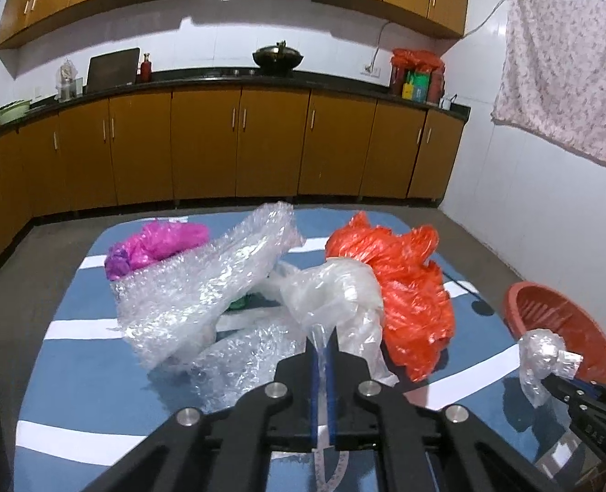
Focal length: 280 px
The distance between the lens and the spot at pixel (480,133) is 154.1 cm.
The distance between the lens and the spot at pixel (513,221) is 136.5 cm.
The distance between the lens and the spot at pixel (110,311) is 25.1 cm.
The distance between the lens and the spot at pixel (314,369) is 9.0 cm.
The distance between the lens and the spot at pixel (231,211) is 160.1 cm.
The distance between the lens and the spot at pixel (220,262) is 18.7 cm.
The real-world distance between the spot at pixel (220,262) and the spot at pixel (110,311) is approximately 17.8 cm.
